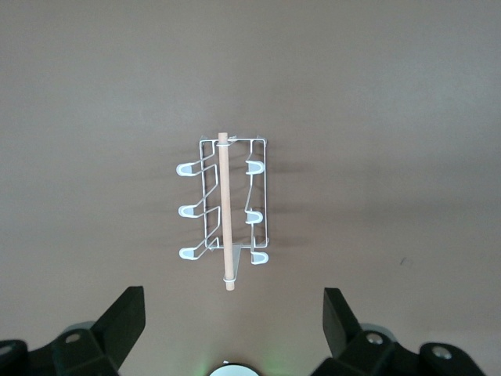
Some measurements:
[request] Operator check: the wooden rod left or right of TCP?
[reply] left
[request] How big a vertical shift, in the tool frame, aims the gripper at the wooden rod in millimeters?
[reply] up by 117 mm
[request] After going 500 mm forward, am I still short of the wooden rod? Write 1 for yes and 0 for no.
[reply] 0
